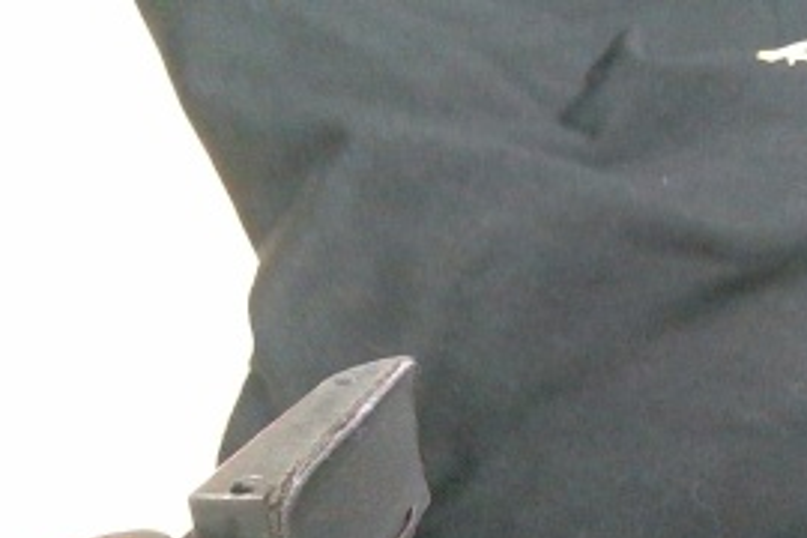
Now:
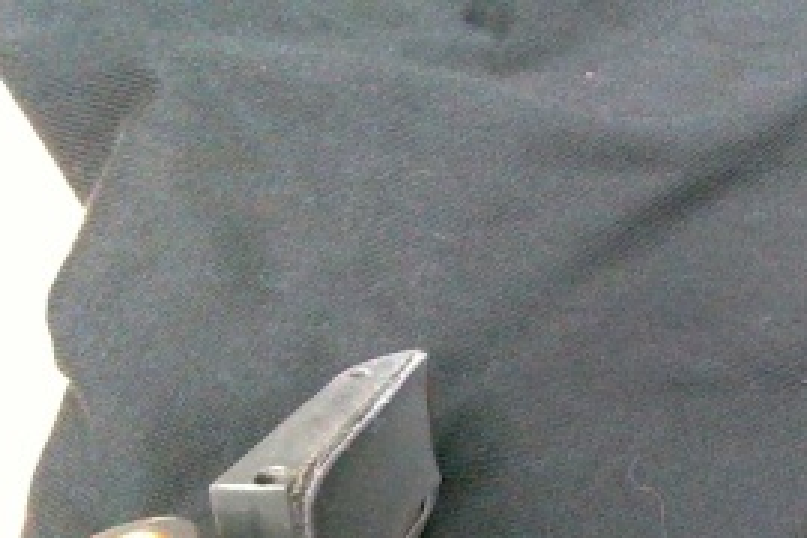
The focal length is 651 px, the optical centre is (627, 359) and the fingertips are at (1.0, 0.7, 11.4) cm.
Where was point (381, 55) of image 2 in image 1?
[494, 140]
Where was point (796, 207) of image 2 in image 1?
out of view
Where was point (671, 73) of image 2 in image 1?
[728, 188]
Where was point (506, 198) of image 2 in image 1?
[605, 267]
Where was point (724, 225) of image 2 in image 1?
[766, 310]
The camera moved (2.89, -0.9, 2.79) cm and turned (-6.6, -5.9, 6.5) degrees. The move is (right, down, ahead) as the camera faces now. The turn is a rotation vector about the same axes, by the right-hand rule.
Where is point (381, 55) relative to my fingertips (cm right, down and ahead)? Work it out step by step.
In image 1: (494, 140)
Lens distortion: small
Without the rotation = (494, 140) rotated by (6.6, 5.9, -6.5) degrees = (529, 71)
Disparity in x = 529 - 381 = 148 px
Pixels from centre = 529 - 627 = -98 px
Depth = (focal length × move right - pixels from centre × move ahead) / disparity = (651 × 2.89 - (-98) × 2.79) / 148 = (1881.39 - (-273.42)) / 148 = 2154.81 / 148 = 14.6 cm
Right of the camera = (x - centre x) × depth / focal length = (381 - 627) × 14.6 / 651 = -5.5 cm
Down from the camera = (y - centre y) × depth / focal length = (55 - 359) × 14.6 / 651 = -6.8 cm
From the fingertips = (right, down, depth) - fingertips = (-5.5, -6.8, 14.6) - (1.0, 0.7, 11.4) = (-6.5, -7.5, 3.2) cm
Between the fingers? no
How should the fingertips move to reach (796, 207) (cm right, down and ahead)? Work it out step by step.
In image 1: out of view, so can't triangulate
Estimated depth ≈ 12.4 cm
Right of the camera = (x - centre x) × depth / focal length = (796 - 627) × 12.4 / 651 = 3.2 cm
Down from the camera = (y - centre y) × depth / focal length = (207 - 359) × 12.4 / 651 = -2.9 cm
From the fingertips = (right, down, depth) - fingertips = (3.2, -2.9, 12.4) - (1.0, 0.7, 11.4) = (2.2, -3.6, 1.0) cm
Between the fingers? no
